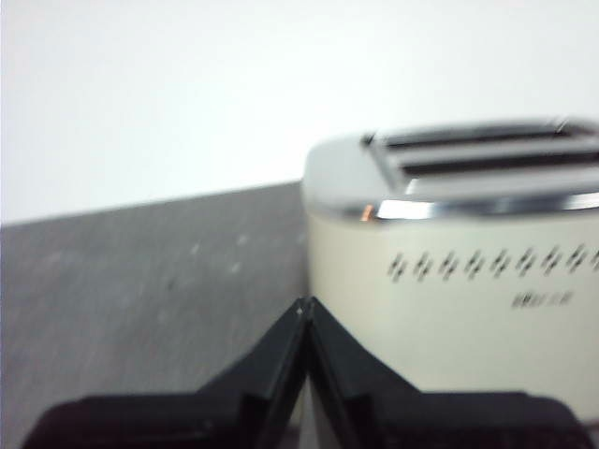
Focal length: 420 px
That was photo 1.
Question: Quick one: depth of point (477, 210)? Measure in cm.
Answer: 20.9

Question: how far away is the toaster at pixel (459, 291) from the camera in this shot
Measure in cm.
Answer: 22.7

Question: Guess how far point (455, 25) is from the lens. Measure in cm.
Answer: 68.3

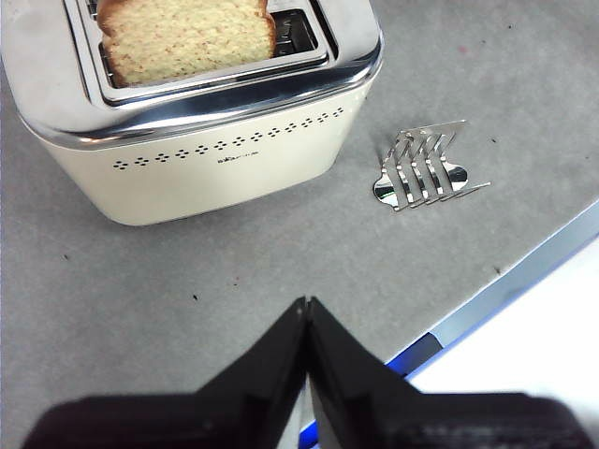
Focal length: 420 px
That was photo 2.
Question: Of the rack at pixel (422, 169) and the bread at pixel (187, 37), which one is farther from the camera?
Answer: rack

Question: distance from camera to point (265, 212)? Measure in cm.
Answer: 44.2

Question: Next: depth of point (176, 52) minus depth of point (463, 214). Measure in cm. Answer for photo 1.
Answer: 41.4

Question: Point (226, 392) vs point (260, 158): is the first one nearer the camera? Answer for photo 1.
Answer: yep

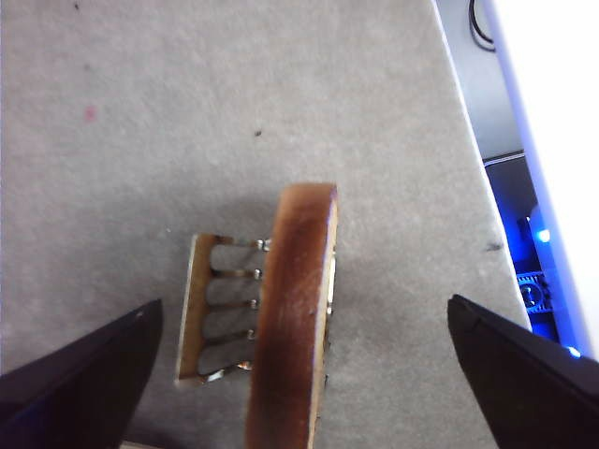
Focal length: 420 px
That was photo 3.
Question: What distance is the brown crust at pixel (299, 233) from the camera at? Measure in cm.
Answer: 13.2

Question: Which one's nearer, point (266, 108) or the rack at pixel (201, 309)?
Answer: rack at pixel (201, 309)

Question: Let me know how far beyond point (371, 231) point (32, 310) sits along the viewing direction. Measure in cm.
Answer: 4.9

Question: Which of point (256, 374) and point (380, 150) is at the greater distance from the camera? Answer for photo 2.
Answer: point (380, 150)

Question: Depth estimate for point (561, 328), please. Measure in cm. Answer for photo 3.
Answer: 23.3

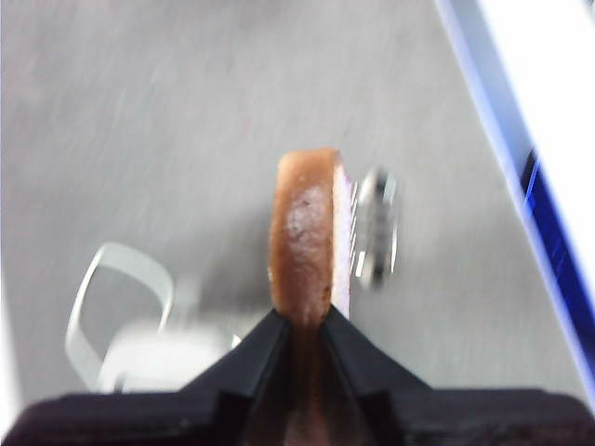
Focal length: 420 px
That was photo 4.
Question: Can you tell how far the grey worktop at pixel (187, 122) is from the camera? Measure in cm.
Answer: 54.7

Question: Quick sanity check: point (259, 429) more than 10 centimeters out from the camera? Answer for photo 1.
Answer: nope

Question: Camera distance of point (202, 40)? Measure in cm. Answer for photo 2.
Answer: 27.9

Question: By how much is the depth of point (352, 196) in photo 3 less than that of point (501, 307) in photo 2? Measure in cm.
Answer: 18.9

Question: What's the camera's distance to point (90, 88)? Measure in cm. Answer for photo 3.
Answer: 31.4

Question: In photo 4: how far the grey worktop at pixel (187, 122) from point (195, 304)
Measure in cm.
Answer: 23.3

